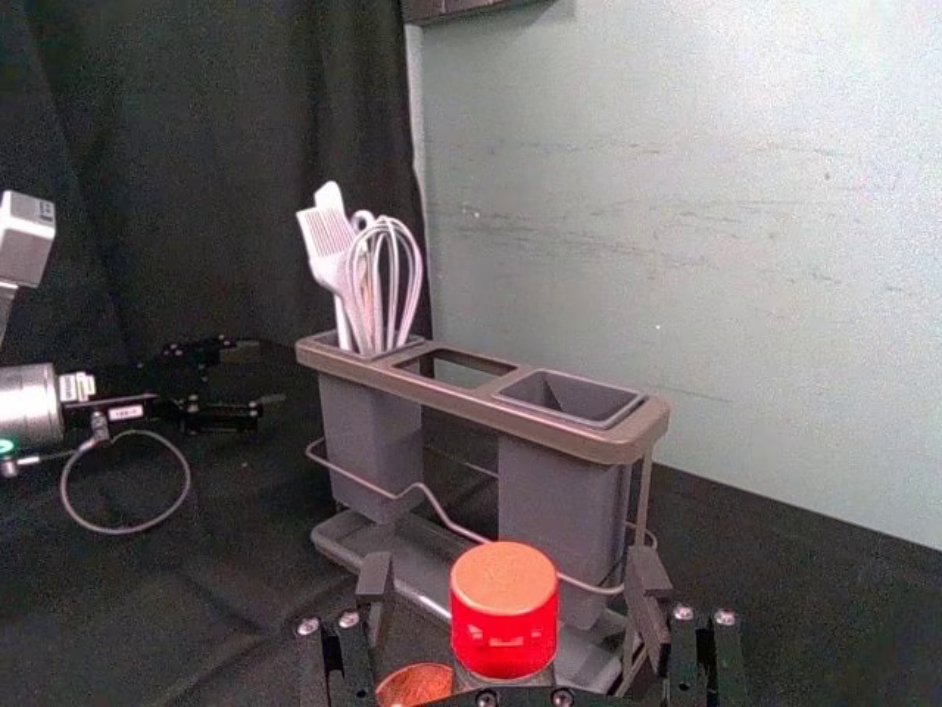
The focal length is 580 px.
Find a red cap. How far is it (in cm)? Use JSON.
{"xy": [504, 607], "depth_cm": 14.2}
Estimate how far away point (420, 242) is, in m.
1.00
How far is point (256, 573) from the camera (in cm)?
40.8
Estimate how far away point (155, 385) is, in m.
0.43
